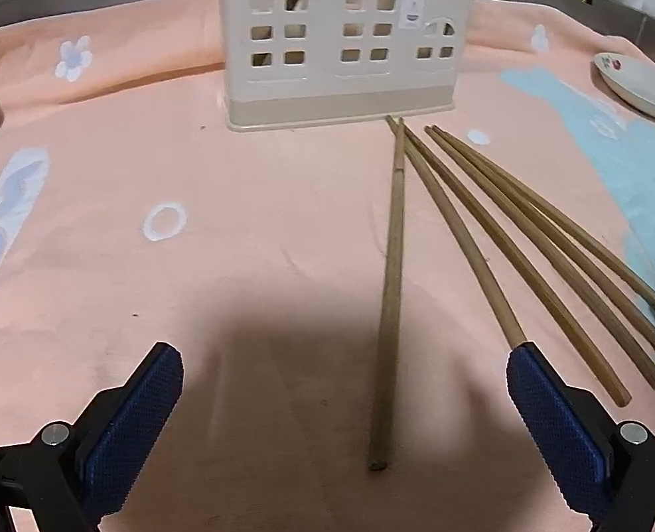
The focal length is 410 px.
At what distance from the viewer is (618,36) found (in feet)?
1.534

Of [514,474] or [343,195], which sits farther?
[343,195]

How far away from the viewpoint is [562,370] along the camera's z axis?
0.160 meters

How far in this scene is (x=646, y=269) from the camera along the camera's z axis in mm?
204

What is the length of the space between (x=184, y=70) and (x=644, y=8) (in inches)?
30.26

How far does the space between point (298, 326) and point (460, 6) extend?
258 millimetres

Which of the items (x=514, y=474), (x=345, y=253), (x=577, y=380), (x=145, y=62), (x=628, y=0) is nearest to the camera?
(x=514, y=474)

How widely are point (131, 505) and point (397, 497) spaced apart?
3.74 inches

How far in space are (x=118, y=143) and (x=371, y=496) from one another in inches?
10.96

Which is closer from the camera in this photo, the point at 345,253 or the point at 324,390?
the point at 324,390

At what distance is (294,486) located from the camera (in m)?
0.129

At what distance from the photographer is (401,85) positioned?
28.8 cm

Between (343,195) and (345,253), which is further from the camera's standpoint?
(343,195)

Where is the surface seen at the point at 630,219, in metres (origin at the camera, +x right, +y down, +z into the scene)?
(0.218, -0.029, 0.236)

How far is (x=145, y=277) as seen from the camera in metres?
0.187

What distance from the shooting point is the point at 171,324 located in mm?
171

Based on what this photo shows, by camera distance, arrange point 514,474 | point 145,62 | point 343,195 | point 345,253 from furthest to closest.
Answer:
point 145,62 > point 343,195 > point 345,253 > point 514,474

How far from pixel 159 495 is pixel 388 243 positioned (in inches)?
6.24

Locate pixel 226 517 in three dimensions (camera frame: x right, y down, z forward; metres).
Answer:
(-0.035, 0.087, 0.119)

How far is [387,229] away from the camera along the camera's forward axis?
0.712 feet

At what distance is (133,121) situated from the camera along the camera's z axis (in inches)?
11.35

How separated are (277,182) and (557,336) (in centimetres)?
17.8

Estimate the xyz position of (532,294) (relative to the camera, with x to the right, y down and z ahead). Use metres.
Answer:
(0.104, 0.016, 0.191)
